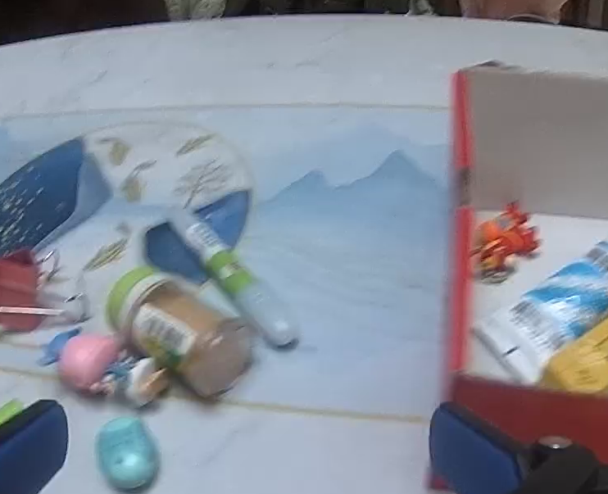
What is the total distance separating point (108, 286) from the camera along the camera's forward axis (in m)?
0.397

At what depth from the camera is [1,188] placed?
1.616 ft

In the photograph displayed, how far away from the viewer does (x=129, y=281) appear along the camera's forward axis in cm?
33.7

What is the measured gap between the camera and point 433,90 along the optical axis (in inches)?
20.63

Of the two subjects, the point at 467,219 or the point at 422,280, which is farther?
the point at 422,280

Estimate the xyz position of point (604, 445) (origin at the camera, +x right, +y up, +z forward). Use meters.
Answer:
(0.122, -0.078, 0.215)

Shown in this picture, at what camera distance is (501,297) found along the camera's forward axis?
35.6 cm

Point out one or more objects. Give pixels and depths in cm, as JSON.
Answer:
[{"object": "yellow packet", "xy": [605, 357], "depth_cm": 28.4}, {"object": "toothpaste tube", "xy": [568, 297], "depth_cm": 32.3}]

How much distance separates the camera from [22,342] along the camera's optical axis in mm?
369

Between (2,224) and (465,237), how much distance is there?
0.374 meters

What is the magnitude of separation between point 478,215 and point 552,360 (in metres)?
0.141

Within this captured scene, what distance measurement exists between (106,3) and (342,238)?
9.347 feet

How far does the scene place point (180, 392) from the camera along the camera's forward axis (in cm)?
33.3

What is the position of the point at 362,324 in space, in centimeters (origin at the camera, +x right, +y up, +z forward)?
(3.5, -4.5, 35.6)

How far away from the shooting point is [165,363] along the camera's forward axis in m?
0.318

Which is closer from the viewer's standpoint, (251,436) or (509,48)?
(251,436)

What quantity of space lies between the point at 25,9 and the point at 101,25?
73.7 centimetres

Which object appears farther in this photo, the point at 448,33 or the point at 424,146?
the point at 448,33
